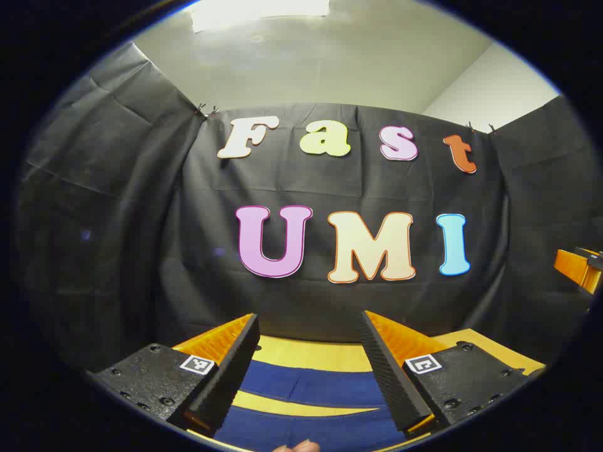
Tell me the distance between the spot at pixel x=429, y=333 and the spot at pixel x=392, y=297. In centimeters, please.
30.4 centimeters
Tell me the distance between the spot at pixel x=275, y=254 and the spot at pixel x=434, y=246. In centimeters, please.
65.8 centimeters
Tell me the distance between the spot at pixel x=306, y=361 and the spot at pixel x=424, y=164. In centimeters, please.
105.6 centimeters
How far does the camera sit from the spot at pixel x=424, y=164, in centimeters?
77.8 centimeters
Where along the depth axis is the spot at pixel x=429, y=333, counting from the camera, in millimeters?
637 millimeters
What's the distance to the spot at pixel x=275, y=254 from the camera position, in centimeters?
76.9 centimeters
